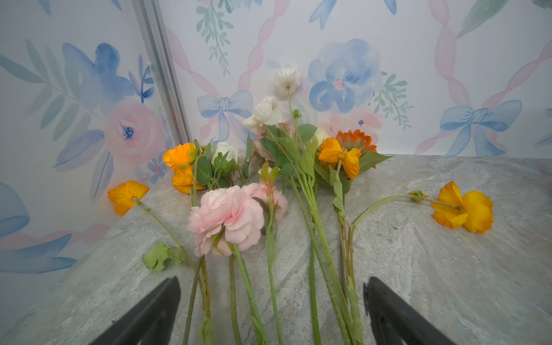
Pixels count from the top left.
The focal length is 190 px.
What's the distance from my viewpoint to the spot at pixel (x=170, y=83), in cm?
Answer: 44.7 cm or so.
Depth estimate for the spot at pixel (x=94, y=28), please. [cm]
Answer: It's 30.6 cm away.
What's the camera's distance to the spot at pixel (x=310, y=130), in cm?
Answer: Looks like 41.7 cm.
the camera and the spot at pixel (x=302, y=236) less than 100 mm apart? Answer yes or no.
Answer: no
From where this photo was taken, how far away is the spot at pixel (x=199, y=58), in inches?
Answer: I'd estimate 17.1 in.
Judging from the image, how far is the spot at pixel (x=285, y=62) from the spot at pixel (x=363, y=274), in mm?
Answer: Somewhere around 397 mm.
